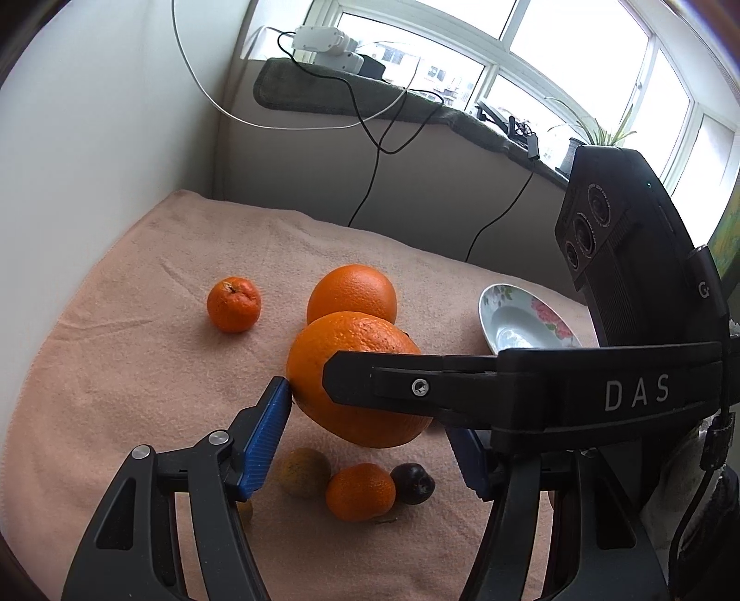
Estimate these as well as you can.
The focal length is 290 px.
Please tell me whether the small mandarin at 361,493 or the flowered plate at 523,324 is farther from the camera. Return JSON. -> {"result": "flowered plate"}
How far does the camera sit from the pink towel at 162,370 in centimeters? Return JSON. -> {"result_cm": 15.4}
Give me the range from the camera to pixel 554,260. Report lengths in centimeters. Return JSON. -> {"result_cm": 56.6}
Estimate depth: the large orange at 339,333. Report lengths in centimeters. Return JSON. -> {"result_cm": 11.6}
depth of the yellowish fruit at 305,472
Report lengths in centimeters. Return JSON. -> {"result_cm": 12.8}
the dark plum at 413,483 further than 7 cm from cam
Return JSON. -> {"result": true}
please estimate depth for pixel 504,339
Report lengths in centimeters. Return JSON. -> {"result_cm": 29.0}
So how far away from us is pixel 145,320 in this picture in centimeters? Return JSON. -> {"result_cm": 17.2}
